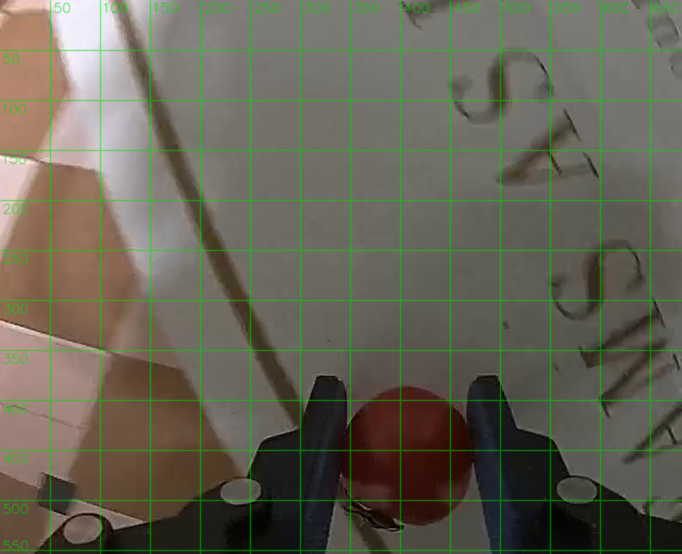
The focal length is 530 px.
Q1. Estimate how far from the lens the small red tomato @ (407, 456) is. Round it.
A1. about 10 cm

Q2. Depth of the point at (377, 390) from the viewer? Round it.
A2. about 13 cm

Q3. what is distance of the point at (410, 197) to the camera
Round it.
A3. about 13 cm

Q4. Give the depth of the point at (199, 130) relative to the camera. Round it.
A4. about 13 cm

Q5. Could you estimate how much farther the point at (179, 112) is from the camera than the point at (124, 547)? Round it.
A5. about 6 cm

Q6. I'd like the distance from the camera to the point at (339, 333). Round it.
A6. about 13 cm

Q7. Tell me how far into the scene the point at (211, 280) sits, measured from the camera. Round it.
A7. about 13 cm

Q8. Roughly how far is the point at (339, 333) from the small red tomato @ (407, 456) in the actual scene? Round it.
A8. about 4 cm

